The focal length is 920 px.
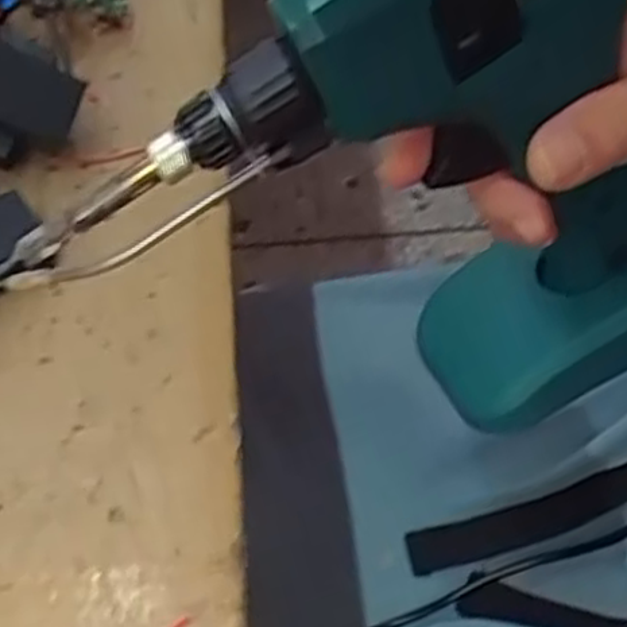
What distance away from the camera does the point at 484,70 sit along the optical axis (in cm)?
26.2

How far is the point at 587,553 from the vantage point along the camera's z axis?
480 mm

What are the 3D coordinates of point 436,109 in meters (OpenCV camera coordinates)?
(0.033, -0.056, 0.265)

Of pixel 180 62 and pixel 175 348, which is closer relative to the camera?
pixel 175 348

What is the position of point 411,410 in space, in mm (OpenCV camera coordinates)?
(54, 55, 522)

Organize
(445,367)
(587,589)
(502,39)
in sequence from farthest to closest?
(587,589) → (445,367) → (502,39)

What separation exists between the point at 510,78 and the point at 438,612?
32.3cm

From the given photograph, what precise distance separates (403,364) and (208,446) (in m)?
0.230

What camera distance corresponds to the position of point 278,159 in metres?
0.263

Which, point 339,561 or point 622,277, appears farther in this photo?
point 339,561

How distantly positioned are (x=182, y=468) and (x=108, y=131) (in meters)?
0.168

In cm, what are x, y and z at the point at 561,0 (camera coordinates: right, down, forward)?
(6.4, -8.1, 25.7)

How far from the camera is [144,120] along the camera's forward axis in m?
0.409

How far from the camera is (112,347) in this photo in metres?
0.326

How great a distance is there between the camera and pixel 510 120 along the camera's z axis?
277mm

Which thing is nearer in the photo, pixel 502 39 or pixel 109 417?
pixel 502 39

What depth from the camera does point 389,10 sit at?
0.236m

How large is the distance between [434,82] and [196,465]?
0.140 metres

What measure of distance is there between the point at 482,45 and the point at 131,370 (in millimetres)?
154

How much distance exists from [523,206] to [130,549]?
0.163m

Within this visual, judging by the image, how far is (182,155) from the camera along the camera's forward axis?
24.6 cm

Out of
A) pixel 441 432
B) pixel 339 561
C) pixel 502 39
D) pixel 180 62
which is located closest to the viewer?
pixel 502 39

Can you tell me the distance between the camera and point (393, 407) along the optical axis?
52.3 centimetres
